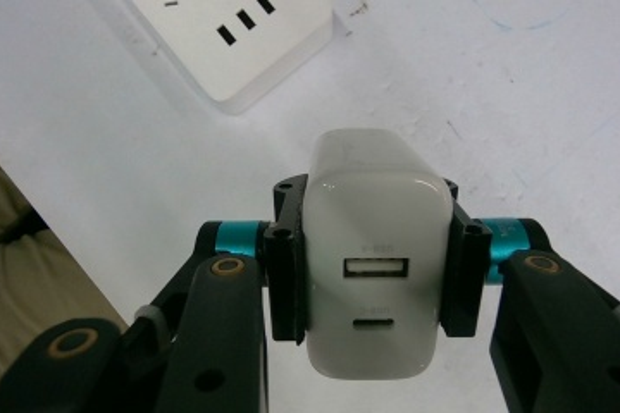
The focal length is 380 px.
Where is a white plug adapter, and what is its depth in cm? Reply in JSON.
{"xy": [378, 202], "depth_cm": 8.0}
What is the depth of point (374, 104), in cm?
23.5
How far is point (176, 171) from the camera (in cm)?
23.4
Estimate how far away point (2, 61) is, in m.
0.23
